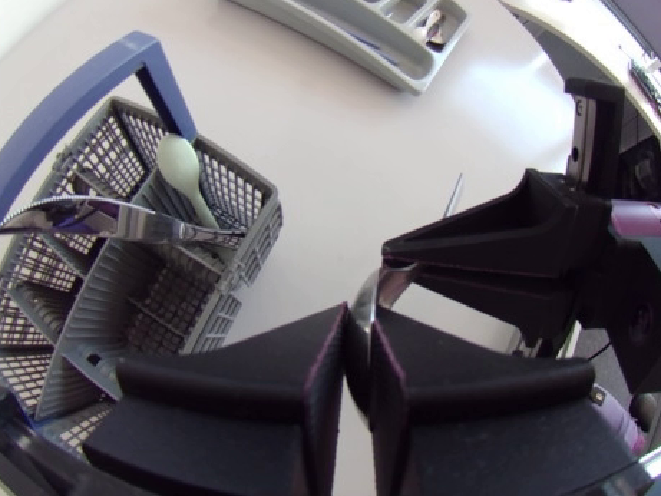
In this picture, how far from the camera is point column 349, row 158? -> Its depth is about 13.2 in.
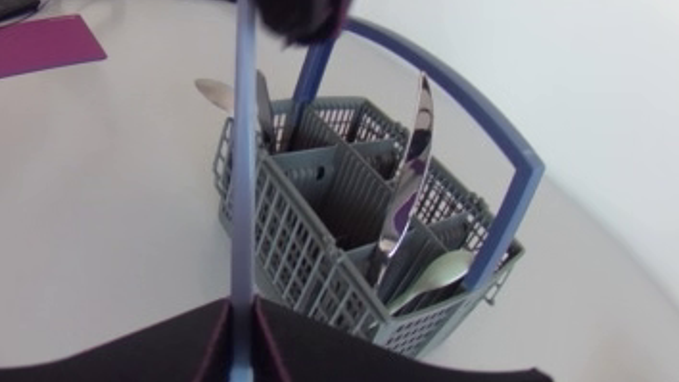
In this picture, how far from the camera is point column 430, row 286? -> Its depth is about 10.3 in.
